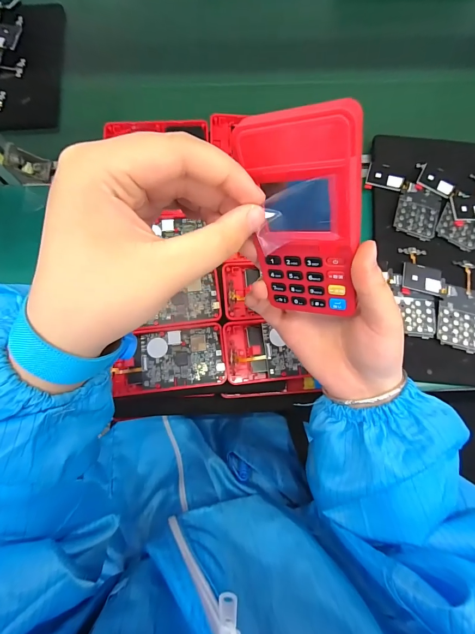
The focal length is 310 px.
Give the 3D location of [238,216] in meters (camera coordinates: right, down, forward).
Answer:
(0.000, -0.048, 0.146)

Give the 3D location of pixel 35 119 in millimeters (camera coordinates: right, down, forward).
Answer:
(-312, -305, 478)

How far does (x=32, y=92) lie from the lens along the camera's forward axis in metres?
0.487

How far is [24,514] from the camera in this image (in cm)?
19.1

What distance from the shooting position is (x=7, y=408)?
144 mm

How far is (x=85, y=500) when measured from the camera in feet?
0.762

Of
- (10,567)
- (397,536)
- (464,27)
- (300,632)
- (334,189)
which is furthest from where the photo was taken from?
(464,27)

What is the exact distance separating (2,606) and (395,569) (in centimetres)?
22.6

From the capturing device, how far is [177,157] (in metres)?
0.129

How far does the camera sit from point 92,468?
1.419 ft

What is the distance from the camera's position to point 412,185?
0.425 meters

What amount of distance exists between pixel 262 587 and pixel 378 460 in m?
0.125

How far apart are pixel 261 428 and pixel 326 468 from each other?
0.201 m

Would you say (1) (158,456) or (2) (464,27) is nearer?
(1) (158,456)

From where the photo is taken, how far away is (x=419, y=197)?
1.380ft

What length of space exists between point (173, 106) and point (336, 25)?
14.91 inches

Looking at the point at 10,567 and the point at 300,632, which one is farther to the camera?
the point at 300,632

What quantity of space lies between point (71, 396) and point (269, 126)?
0.166 metres

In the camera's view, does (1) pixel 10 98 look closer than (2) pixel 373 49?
Yes

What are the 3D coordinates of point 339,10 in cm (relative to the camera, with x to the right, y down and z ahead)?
(20.1, -60.6, 61.2)

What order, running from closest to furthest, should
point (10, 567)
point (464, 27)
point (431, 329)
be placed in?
point (10, 567), point (431, 329), point (464, 27)

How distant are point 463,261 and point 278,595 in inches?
16.42

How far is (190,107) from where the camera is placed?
602 mm
